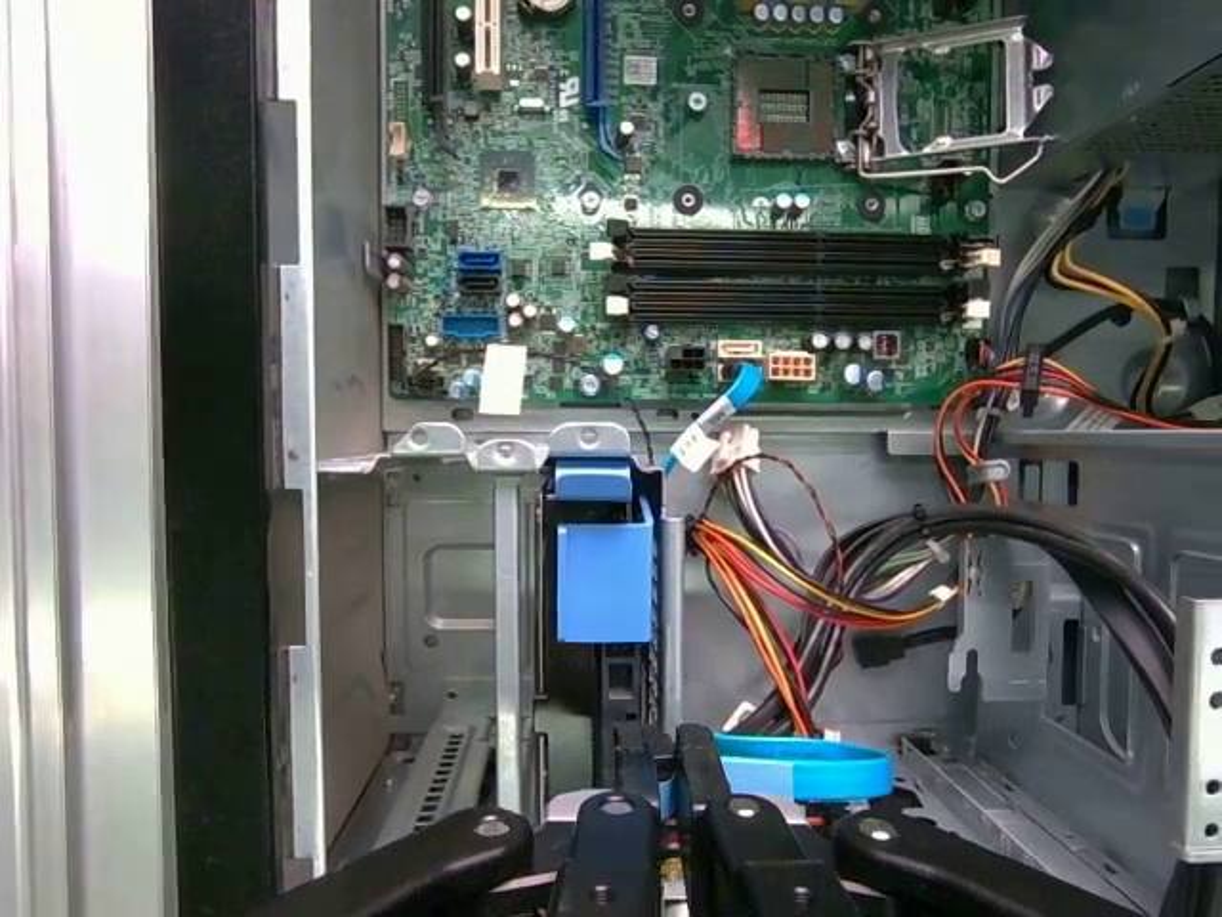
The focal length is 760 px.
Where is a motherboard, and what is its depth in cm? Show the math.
Position in the image: (631, 195)
Edges: (384, 203), (990, 203)
Size in pixels = 990 − 384 = 606 px
True size ≈ 24.7 cm
Distance = focal length × true size ÷ size in pixels = 760 × 24.7 ÷ 606 = 31.0 cm
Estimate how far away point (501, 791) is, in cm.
17.2
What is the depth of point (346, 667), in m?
0.254
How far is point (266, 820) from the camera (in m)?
0.150
